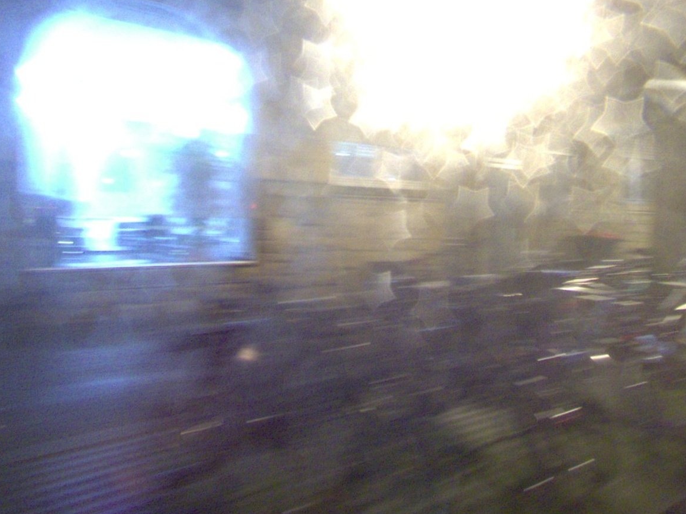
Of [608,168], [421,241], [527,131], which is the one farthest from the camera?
[608,168]

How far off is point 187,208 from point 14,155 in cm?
206

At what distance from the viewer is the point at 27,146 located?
5.95 m

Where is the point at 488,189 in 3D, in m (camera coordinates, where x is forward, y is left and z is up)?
(10.36, -2.52, 1.13)

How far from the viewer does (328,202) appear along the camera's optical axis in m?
8.44

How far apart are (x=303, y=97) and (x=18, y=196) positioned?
397cm

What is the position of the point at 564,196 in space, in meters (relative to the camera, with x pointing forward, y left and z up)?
(11.52, -4.22, 1.12)

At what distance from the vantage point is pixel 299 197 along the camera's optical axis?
818 centimetres

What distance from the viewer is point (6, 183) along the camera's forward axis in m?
5.79

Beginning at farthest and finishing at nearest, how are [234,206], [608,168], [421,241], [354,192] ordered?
[608,168] > [421,241] > [354,192] > [234,206]

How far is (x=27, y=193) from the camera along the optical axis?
5.96 meters

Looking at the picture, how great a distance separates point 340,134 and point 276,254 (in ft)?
6.87

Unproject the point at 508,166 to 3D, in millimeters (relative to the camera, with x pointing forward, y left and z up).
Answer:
(11038, -3054, 1619)

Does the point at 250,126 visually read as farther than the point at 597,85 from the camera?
No

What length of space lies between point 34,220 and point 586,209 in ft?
32.2

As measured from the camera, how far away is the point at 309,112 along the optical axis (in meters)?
8.26

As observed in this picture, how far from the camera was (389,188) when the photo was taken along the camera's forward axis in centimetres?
899

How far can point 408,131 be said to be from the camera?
954 centimetres

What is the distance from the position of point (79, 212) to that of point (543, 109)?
838 centimetres

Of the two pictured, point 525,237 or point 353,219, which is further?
point 525,237

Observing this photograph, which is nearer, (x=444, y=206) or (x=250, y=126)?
(x=250, y=126)

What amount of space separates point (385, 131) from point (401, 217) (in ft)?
4.44

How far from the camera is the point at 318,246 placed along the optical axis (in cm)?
843
